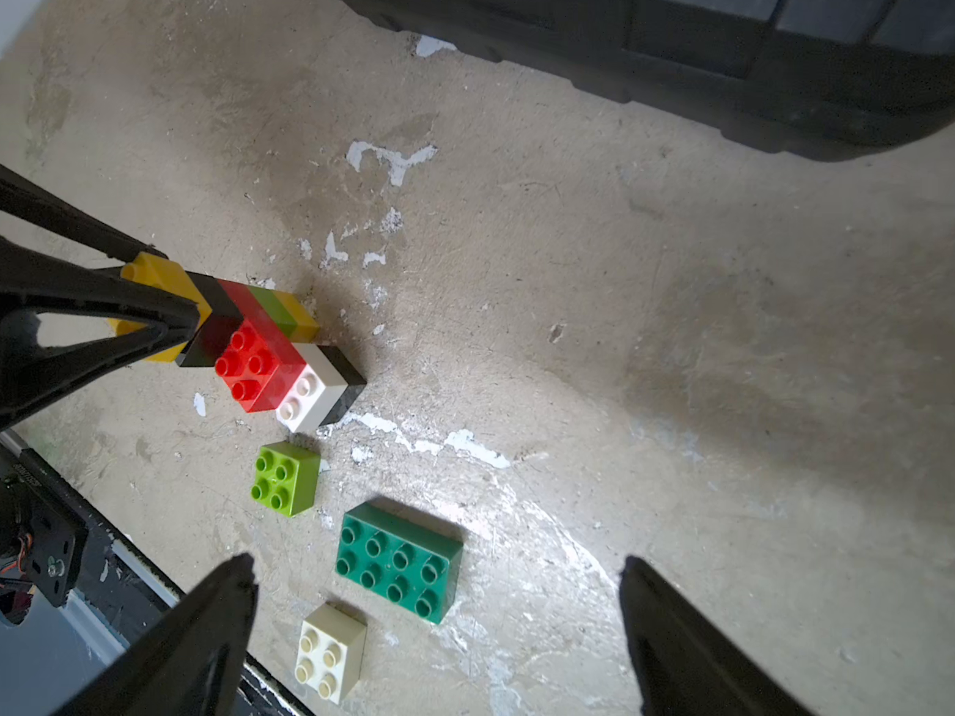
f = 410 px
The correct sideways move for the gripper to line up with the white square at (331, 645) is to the left.
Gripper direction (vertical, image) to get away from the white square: up.
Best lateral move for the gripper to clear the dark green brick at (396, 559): right.
